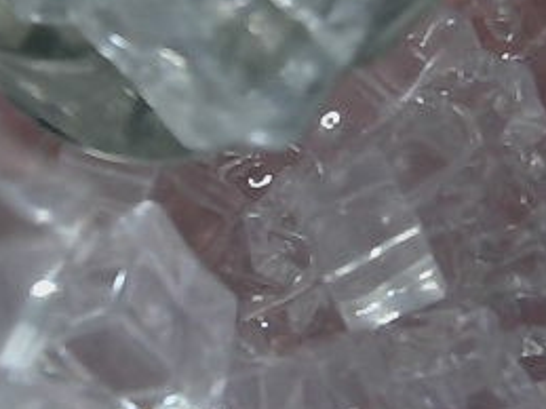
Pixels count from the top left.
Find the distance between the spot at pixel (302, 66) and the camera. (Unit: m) 0.111 m
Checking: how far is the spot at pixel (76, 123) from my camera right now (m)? 0.125 m
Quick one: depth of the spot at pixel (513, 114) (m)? 0.206 m
